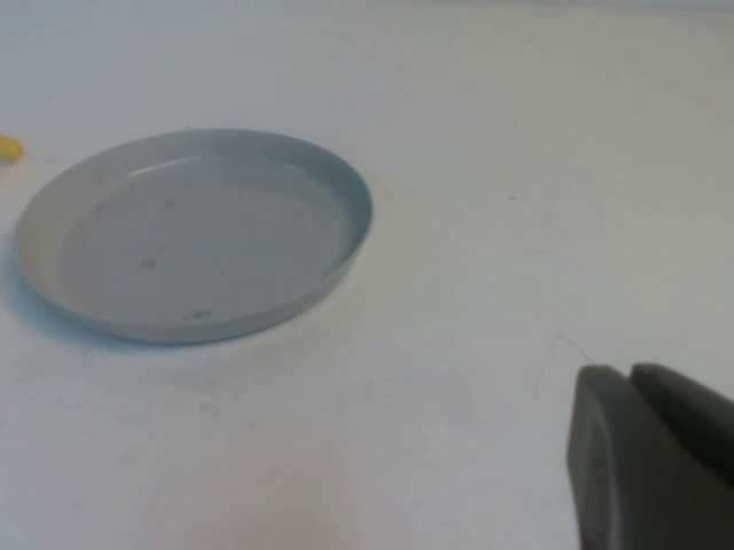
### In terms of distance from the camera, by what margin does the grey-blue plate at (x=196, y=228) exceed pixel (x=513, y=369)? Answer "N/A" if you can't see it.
Roughly 6.5 centimeters

